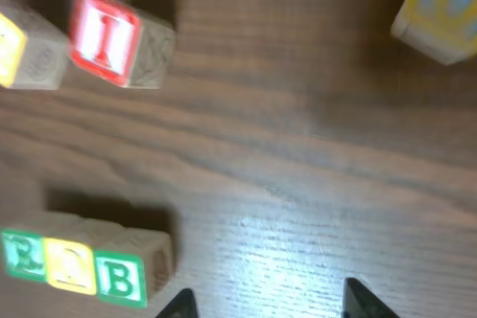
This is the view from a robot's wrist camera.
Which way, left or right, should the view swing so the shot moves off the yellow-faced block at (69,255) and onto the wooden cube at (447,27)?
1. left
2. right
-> 2.
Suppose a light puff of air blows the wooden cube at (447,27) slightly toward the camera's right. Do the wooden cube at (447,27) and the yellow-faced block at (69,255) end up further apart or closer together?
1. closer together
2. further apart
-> 2.
